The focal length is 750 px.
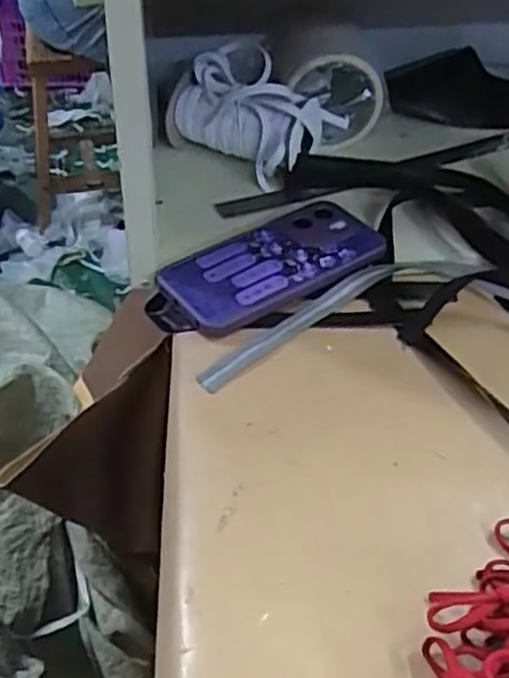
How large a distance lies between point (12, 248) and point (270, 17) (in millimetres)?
1210

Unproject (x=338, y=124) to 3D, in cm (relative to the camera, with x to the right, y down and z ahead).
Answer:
(7.4, -19.1, 68.0)

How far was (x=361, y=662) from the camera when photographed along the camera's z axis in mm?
351

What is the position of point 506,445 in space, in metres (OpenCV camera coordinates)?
(0.150, 0.064, 0.451)

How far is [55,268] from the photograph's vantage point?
5.564 ft

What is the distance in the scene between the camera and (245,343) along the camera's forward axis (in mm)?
509

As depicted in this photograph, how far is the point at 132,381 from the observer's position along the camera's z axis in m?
0.593

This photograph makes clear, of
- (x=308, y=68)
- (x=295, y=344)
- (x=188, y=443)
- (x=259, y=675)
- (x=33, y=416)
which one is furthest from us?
(x=33, y=416)

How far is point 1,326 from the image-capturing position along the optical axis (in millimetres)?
867

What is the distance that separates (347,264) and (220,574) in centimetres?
26.1

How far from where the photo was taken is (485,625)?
34.5cm

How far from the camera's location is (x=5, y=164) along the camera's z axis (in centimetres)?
201.2

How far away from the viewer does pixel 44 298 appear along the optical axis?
0.978 metres

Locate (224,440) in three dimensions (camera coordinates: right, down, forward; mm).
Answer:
(-18, 62, 452)

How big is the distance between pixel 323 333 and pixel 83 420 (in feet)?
0.736

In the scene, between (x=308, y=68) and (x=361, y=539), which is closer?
(x=361, y=539)

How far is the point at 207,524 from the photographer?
40.3 centimetres

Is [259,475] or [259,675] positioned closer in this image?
[259,675]

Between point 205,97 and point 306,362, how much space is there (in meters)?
0.286

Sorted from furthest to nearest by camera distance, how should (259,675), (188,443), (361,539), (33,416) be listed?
(33,416) → (188,443) → (361,539) → (259,675)

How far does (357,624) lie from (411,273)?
0.276 metres

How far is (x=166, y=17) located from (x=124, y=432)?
36.9 cm

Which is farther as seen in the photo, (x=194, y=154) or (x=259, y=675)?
(x=194, y=154)
